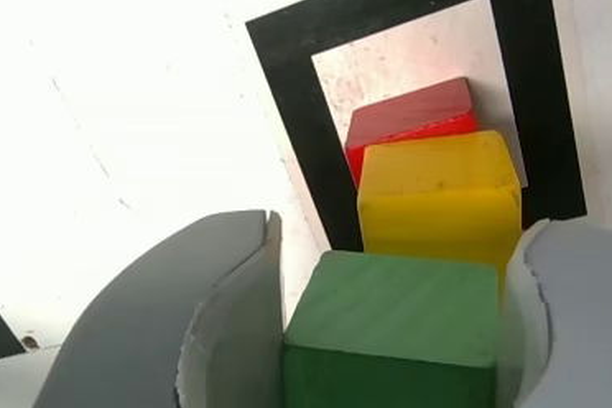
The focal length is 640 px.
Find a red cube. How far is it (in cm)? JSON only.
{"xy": [440, 111], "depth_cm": 20.1}
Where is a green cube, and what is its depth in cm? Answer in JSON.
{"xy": [377, 390], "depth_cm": 11.5}
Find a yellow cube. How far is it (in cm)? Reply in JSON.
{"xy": [440, 198], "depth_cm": 15.6}
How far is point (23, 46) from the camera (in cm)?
24.0
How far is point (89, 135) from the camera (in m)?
0.255
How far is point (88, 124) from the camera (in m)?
0.253
